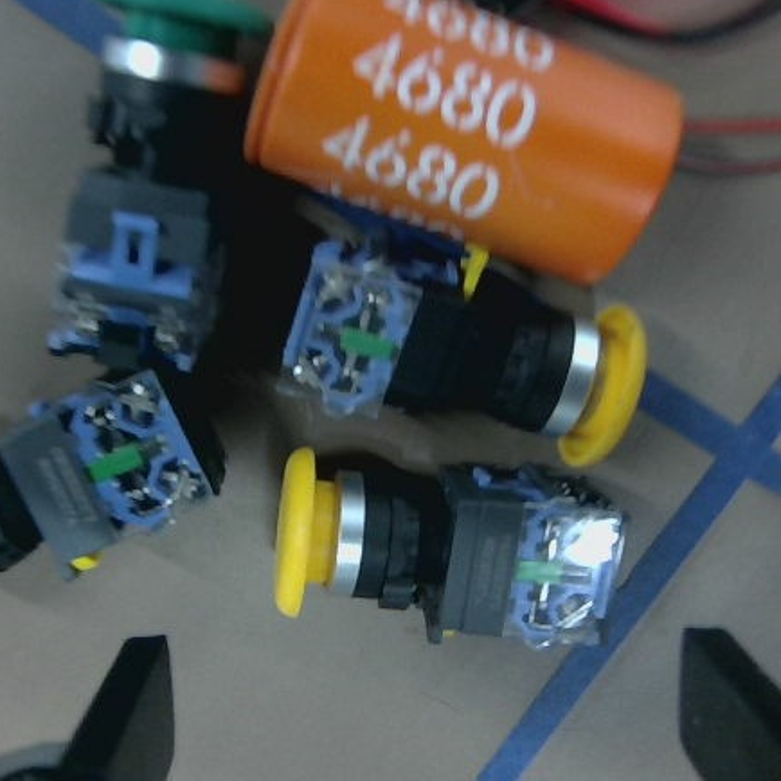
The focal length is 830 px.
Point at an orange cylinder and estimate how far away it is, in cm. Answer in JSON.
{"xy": [407, 101], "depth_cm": 15.1}
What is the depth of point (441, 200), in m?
0.161
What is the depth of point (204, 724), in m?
0.213
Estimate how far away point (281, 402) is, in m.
0.201
